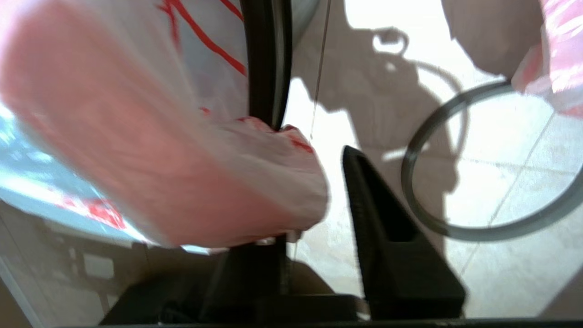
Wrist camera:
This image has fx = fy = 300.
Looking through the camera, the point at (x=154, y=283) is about 573 millimetres away.
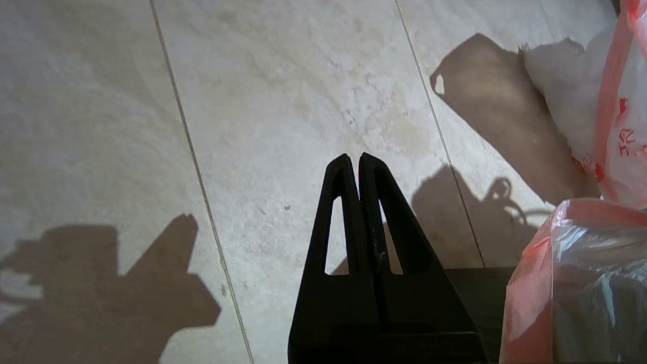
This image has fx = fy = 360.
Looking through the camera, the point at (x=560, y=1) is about 598 millimetres away.
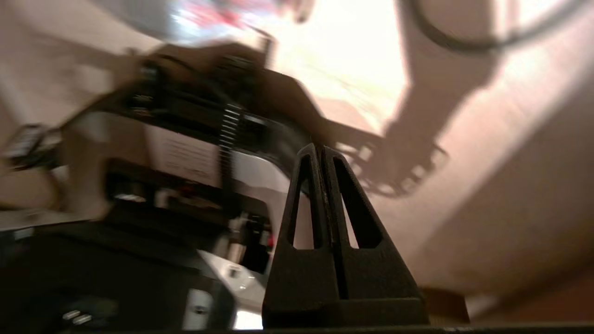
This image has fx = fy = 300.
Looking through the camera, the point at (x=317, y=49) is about 541 millimetres away.
